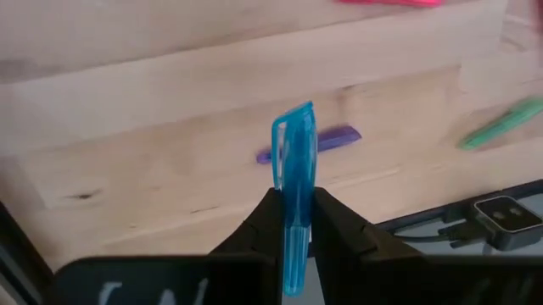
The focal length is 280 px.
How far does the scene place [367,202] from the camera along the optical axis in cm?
27.5

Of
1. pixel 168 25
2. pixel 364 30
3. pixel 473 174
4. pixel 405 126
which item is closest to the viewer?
pixel 168 25

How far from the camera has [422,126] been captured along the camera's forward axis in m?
0.248

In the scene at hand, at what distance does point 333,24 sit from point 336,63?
0.028 meters

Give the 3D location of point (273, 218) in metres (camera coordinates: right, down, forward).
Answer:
(0.000, 0.018, 0.078)

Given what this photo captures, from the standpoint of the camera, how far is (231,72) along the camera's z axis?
0.199 m

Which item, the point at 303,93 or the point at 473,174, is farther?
the point at 473,174

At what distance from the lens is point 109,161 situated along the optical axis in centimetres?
21.1

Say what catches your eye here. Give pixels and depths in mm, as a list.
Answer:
- translucent blue marker [294, 170]: 98 mm
- purple marker [338, 138]: 230 mm

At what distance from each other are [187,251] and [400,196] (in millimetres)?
218

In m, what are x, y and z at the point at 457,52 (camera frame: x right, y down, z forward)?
(0.152, -0.084, 0.224)

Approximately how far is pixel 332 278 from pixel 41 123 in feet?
0.720

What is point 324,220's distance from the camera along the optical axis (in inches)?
3.23

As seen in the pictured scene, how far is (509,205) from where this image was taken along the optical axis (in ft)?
0.911

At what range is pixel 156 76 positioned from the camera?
0.191 m

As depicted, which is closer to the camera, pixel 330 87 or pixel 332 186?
pixel 330 87

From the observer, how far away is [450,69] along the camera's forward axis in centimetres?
22.9

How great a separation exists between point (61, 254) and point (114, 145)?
4.72 inches
